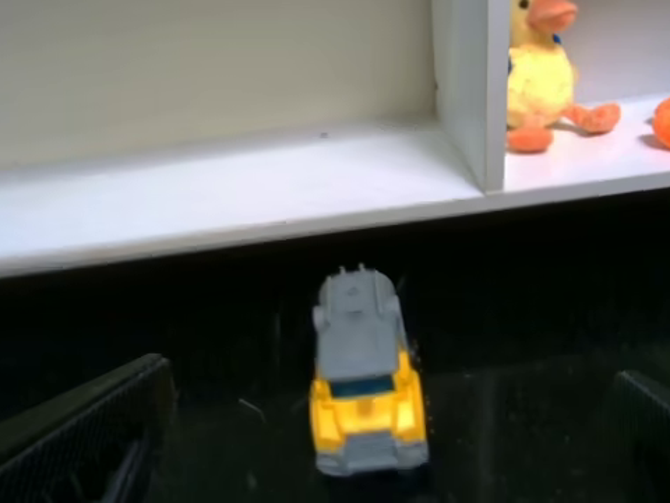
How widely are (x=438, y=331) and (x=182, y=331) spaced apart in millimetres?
205

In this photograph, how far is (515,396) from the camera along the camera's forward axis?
267 millimetres

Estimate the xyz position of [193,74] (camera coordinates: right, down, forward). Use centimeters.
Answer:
(-13.3, -16.8, 43.9)

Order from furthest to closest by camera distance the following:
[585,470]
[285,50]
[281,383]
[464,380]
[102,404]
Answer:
[285,50] → [281,383] → [464,380] → [585,470] → [102,404]

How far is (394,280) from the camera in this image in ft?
1.27

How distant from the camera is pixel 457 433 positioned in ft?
0.83

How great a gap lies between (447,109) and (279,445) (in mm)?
288

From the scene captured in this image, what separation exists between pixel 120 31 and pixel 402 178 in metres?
0.30

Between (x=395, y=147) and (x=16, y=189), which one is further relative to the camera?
(x=16, y=189)

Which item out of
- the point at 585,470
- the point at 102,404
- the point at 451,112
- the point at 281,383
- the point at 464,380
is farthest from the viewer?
the point at 451,112

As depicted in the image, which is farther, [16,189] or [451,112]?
[16,189]

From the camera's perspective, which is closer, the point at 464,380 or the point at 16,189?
the point at 464,380

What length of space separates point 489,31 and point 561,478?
23.6 cm

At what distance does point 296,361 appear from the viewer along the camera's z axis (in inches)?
12.73

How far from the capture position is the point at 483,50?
0.25 meters

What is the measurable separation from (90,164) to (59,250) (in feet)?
0.59

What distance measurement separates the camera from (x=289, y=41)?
16.50 inches

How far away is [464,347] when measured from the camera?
308mm

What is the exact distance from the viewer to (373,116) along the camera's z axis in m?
0.45

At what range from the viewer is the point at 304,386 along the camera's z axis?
30.3 cm

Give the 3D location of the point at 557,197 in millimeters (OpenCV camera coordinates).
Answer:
(145, -35, 283)

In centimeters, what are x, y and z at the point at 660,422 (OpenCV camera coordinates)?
(5.7, 3.0, 7.5)

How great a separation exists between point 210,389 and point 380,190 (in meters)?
0.18
